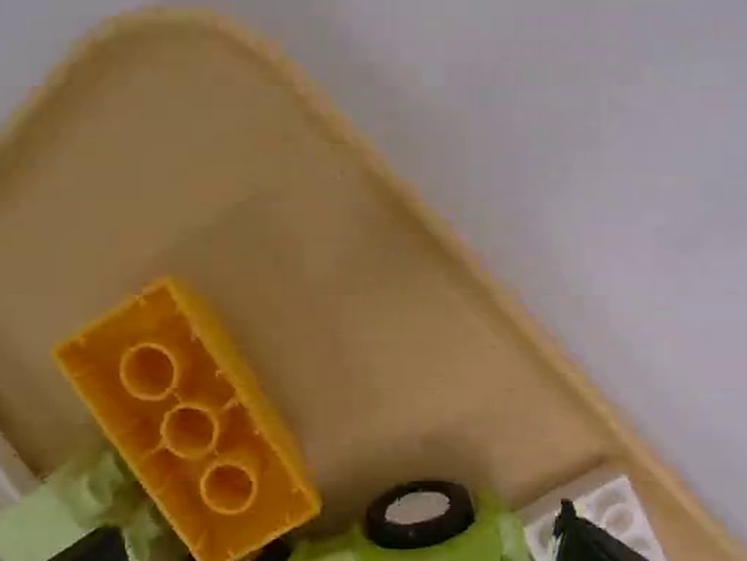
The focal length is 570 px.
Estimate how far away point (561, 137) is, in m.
0.146
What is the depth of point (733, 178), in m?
0.148
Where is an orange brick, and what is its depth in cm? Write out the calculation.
Location: (156, 369)
Edge pixels: (116, 310), (270, 541)
Apparent size = sqrt((270 - 116)^2 + (541 - 310)^2) = 278 px
Real size ≈ 6.4 cm
Depth = focal length * real size / apparent size = 570 * 6.4 / 278 = 13.1 cm
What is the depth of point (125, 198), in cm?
14.2
